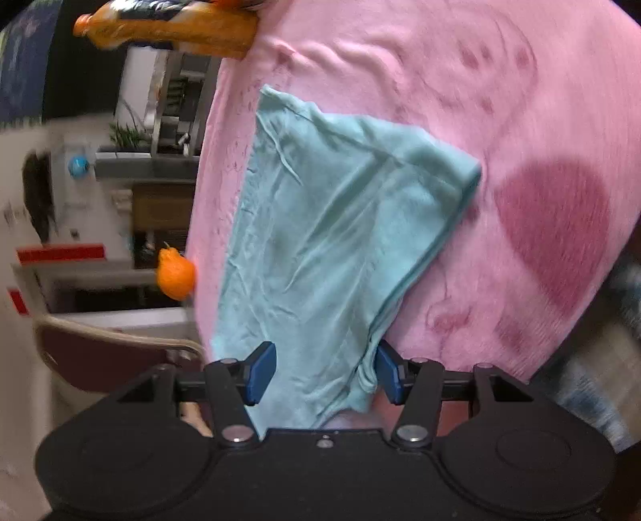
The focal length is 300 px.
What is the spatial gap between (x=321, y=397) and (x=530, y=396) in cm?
17.2

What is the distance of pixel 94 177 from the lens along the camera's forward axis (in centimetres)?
183.0

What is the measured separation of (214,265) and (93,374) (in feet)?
1.954

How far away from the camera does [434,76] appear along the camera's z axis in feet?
0.424

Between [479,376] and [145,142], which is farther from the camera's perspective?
[145,142]

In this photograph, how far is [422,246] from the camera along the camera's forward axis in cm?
13.3

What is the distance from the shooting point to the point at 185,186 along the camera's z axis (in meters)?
2.233

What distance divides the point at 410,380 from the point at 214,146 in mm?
562

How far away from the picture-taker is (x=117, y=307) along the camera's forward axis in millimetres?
3283

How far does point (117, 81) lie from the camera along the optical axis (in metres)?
1.441

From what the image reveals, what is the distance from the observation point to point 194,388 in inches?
3.23

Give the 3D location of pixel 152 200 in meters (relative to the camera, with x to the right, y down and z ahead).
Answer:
(-1.375, -0.598, 2.014)

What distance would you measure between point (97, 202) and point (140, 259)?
2.236 ft

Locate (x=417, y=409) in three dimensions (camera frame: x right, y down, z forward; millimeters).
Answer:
(22, 33, 65)

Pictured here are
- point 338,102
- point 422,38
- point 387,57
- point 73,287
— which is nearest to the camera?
point 422,38

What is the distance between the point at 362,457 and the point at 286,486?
16mm

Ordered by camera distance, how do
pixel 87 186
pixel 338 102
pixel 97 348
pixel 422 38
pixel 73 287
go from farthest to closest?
pixel 73 287 > pixel 87 186 > pixel 97 348 > pixel 338 102 > pixel 422 38

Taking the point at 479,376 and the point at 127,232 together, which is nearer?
the point at 479,376

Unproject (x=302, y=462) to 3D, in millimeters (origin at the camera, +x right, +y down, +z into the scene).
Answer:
(-5, 35, 48)

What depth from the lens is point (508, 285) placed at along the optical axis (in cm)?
10.7

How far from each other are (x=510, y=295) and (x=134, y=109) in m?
2.574

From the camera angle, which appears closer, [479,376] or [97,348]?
[479,376]

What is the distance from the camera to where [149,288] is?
12.019ft
